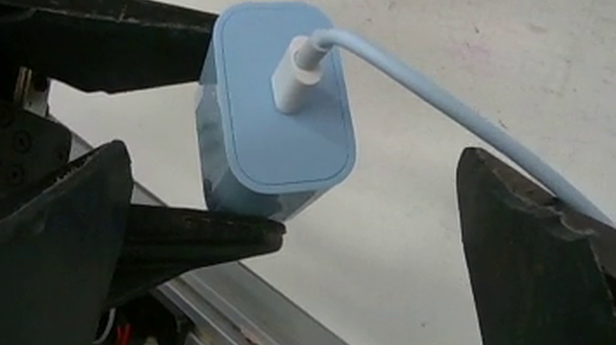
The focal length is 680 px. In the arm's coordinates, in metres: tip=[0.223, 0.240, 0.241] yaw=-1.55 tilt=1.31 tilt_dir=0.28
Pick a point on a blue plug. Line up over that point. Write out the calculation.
Blue plug: at (269, 160)
Where the gripper would land: (292, 163)
Error right in the image ≈ 0.006 m, ignoring height (the point only appears left of the landing spot because of the viewpoint)
Error up in the image ≈ -0.002 m
Image right, in the arm's axes = (cos(yaw), sin(yaw)) = (cos(-1.55), sin(-1.55)) = (0.021, -1.000)
Image up, in the arm's axes = (-sin(yaw), cos(yaw)) = (1.000, 0.021)
Move = error right · image right + error up · image up = 0.006 · (0.021, -1.000) + (-0.002) · (1.000, 0.021) = (-0.002, -0.006) m
New position = tip + move = (0.223, 0.240) + (-0.002, -0.006) = (0.221, 0.234) m
Length of the move = √((-0.002)² + (-0.006)²) = 0.006 m
Lined up already (within 0.02 m)? 0.006 < 0.02, so yes
